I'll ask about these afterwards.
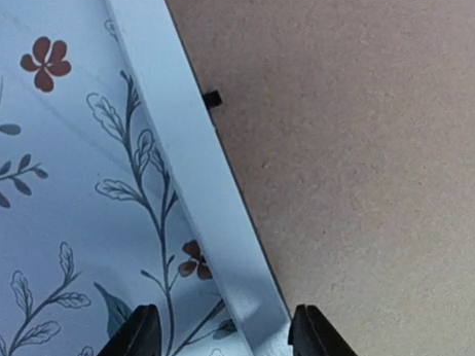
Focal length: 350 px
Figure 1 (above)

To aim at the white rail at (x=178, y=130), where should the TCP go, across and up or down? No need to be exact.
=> left: 1 inch, then up: 2 inches
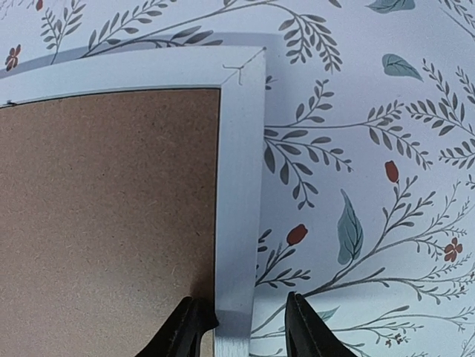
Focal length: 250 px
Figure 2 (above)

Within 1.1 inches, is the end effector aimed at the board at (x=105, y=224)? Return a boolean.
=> false
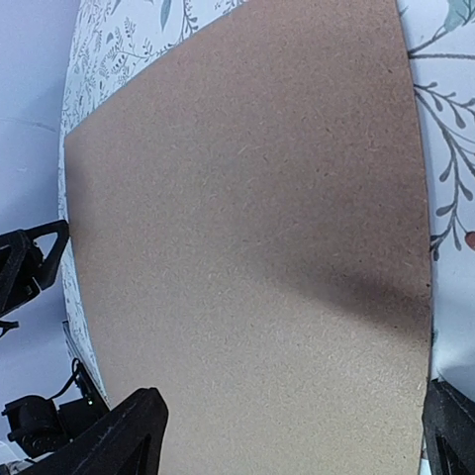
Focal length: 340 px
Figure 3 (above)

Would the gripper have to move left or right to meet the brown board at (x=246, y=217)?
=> left
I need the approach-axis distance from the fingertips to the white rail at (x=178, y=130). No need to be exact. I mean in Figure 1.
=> 1 inch
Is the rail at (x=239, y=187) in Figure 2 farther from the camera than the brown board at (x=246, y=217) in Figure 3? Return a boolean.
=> false
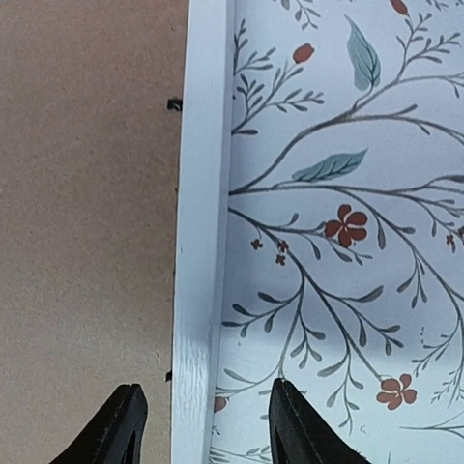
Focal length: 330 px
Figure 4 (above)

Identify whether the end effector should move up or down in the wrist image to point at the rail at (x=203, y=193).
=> up
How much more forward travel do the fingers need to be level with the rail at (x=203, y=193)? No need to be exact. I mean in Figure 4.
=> 2 inches
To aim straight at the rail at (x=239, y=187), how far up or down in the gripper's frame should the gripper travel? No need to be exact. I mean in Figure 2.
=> up: 2 inches
